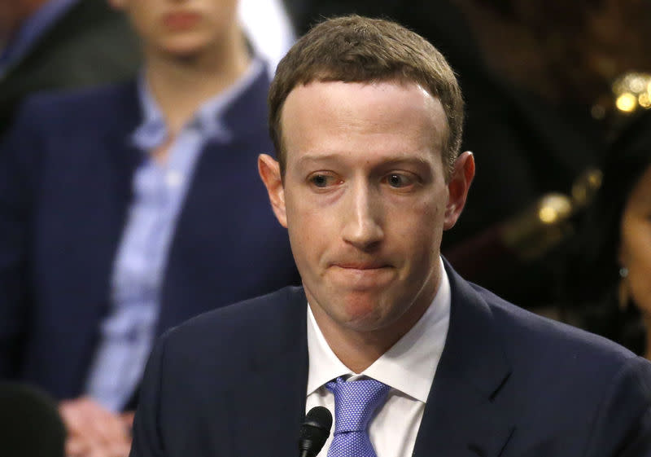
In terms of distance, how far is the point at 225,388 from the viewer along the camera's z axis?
3.58 m

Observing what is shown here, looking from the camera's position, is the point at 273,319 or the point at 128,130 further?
the point at 128,130

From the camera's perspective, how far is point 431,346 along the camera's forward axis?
3480mm

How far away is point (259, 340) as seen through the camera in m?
3.71

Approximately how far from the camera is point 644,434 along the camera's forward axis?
3.20 meters

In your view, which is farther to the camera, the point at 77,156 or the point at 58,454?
the point at 77,156

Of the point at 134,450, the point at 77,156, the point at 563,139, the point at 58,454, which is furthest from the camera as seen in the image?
the point at 563,139

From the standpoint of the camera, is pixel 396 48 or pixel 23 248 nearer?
pixel 396 48

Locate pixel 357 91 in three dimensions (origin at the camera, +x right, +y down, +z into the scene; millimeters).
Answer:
(43, -183, 3143)

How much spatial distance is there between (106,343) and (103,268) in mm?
201

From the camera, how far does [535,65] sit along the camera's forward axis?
8.07 m

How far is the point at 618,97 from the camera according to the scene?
5344mm

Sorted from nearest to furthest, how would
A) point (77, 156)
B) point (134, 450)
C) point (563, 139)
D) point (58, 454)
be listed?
point (134, 450), point (58, 454), point (77, 156), point (563, 139)

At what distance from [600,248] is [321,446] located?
2132 millimetres

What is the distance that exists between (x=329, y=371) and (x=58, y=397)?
2708mm

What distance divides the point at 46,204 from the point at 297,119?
9.96 ft

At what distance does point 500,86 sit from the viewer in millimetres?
7930

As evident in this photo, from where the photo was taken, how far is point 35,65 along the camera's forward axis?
8.01 m

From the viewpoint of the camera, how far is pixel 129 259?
19.8 ft

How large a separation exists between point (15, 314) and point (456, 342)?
10.0 feet

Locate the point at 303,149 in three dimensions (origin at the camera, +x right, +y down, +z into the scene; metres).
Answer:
(-0.03, -0.11, 3.23)

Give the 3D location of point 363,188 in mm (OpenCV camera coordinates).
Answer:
(50, -53, 3127)

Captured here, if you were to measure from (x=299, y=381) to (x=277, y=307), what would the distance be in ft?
0.99
